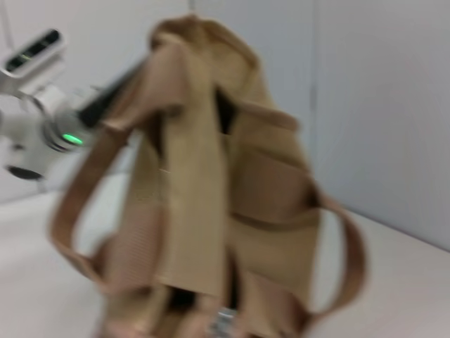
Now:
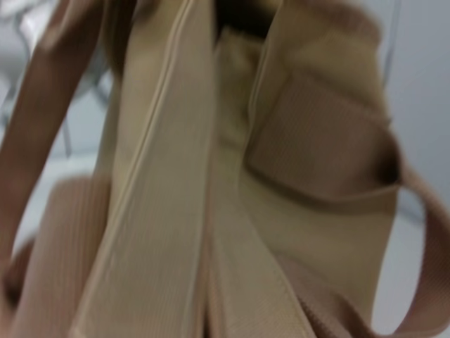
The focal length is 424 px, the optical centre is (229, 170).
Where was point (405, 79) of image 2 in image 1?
[321, 108]
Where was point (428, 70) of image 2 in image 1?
[337, 100]
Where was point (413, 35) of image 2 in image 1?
[322, 74]
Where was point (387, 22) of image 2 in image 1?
[302, 64]
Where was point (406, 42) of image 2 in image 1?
[318, 79]
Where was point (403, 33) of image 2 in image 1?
[315, 72]
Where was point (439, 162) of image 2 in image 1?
[355, 169]
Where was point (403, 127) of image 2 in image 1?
[325, 144]
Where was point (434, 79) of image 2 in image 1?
[342, 107]
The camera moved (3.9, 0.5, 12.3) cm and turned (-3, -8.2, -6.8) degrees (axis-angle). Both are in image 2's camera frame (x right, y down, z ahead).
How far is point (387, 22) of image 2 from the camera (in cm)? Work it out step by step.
Same point in image 1: (302, 64)
Lens distortion: small
Without the rotation = (302, 64) rotated by (3, 8.2, 6.8) degrees = (382, 49)
Parallax in y = 49 - 22 = 27 px
Pixels from centre = 49 - 170 = -121 px
Depth = (focal length * move down - pixels from centre * move ahead) / parallax = (424 * 0.5 - (-121) * 12.3) / 27 = (212 - (-1488.3)) / 27 = 1700.3 / 27 = 63.0 cm
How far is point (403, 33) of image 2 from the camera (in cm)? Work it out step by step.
Same point in image 1: (315, 72)
Lens distortion: small
Without the rotation = (315, 72) rotated by (3, 8.2, 6.8) degrees = (395, 59)
Parallax in y = 59 - 33 = 26 px
Pixels from centre = 59 - 170 = -111 px
Depth = (focal length * move down - pixels from centre * move ahead) / parallax = (424 * 0.5 - (-111) * 12.3) / 26 = (212 - (-1365.3)) / 26 = 1577.3 / 26 = 60.7 cm
